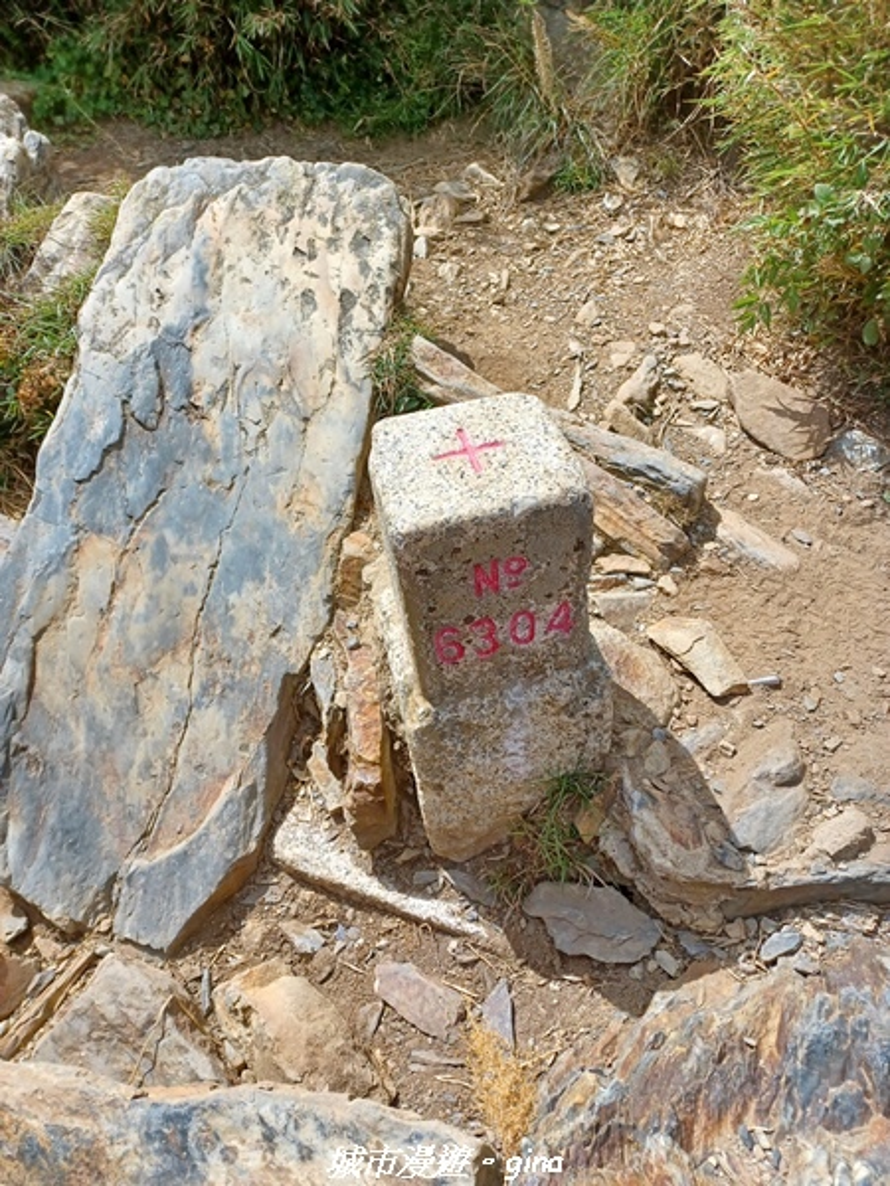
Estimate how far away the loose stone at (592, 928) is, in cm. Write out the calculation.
Opposite edges: (523, 906), (662, 936)
Physical size ≈ 13.7 cm
Size in pixels = sqrt((662 - 523)^2 + (936 - 906)^2) = 142 px
Focal length ≈ 860 px
Depth = focal length * physical size / size in pixels = 860 * 13.7 / 142 = 83.0 cm
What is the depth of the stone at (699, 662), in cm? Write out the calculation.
Opposite edges: (663, 618), (746, 693)
Physical size ≈ 13.0 cm
Size in pixels = sqrt((746 - 663)^2 + (693 - 618)^2) = 112 px
Depth = focal length * physical size / size in pixels = 860 * 13.0 / 112 = 99.8 cm
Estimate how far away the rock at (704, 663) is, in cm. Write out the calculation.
Opposite edges: (664, 617), (745, 694)
Physical size ≈ 13.0 cm
Size in pixels = sqrt((745 - 664)^2 + (694 - 617)^2) = 112 px
Depth = focal length * physical size / size in pixels = 860 * 13.0 / 112 = 99.8 cm
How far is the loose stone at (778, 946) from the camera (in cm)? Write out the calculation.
Opposite edges: (758, 956), (802, 936)
Physical size ≈ 4.4 cm
Size in pixels = sqrt((802 - 758)^2 + (956 - 936)^2) = 48 px
Depth = focal length * physical size / size in pixels = 860 * 4.4 / 48 = 78.8 cm
